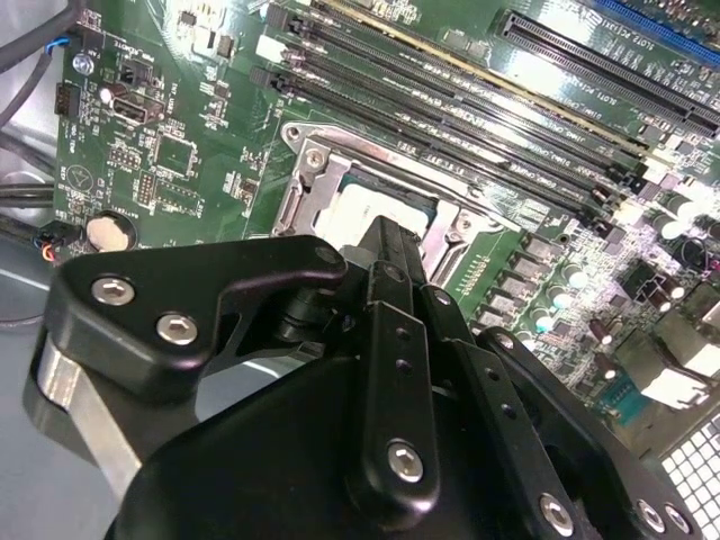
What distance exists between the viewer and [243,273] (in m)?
0.093

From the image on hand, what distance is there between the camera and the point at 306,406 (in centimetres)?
7.6

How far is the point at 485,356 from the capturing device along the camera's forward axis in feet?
0.338

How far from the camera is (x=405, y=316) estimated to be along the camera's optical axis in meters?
0.103

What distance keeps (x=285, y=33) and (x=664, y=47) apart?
0.138 meters

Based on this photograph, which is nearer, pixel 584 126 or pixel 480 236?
pixel 584 126

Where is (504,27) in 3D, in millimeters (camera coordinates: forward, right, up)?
(154, 51, 83)

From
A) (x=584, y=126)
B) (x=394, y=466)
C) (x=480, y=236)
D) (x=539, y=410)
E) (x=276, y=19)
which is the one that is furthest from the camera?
(x=480, y=236)

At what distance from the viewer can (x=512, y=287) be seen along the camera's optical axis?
0.205 meters

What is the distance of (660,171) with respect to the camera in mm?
166

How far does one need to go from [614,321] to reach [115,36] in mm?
253

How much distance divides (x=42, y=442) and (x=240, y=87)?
156mm

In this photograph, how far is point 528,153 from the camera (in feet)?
0.589

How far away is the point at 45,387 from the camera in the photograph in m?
0.076

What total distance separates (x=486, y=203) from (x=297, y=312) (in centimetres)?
11.5

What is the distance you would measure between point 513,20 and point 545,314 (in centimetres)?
12.7

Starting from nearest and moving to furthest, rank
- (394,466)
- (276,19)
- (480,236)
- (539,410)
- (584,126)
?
(394,466) < (539,410) < (276,19) < (584,126) < (480,236)

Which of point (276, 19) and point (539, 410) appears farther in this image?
point (276, 19)

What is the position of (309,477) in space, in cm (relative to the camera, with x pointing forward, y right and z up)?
(6.4, -0.7, -3.0)

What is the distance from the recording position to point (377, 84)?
0.565 feet

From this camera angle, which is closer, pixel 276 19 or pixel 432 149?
pixel 276 19

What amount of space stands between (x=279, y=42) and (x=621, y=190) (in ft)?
0.466

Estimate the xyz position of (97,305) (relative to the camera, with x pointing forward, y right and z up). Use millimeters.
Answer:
(69, -41, -6)
